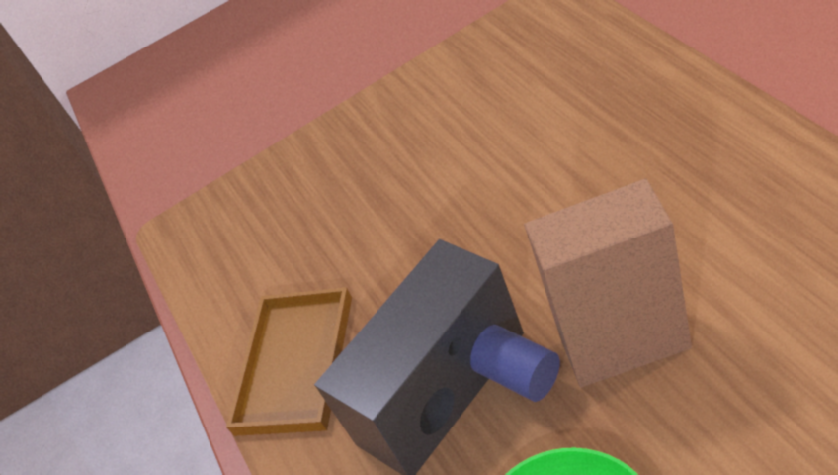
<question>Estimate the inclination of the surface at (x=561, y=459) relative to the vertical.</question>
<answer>About 19 degrees</answer>
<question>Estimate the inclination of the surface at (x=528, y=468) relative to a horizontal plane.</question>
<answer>About 71 degrees</answer>
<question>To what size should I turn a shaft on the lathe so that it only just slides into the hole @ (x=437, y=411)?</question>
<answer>About 3.0 centimeters</answer>
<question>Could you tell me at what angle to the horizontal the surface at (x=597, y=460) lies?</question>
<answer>About 72 degrees</answer>
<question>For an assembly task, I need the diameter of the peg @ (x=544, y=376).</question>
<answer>About 3.0 centimeters</answer>
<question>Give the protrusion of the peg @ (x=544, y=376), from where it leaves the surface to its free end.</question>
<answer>About 4.2 centimeters</answer>
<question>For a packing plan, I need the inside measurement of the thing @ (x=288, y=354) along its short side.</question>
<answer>About 5.9 centimeters</answer>
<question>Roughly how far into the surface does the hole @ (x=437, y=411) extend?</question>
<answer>About 0.9 centimeters</answer>
